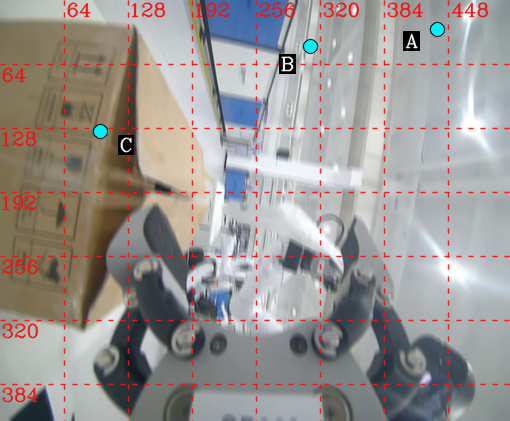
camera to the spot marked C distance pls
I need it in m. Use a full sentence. As far as I can tell, the spot marked C is 0.13 metres from the camera.
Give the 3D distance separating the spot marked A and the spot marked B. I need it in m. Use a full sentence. The Euclidean distance from the spot marked A to the spot marked B measures 3.96 metres.
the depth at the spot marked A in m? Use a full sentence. The camera is separated from the spot marked A by 3.56 metres.
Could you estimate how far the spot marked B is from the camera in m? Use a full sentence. The spot marked B is at a depth of 6.39 metres.
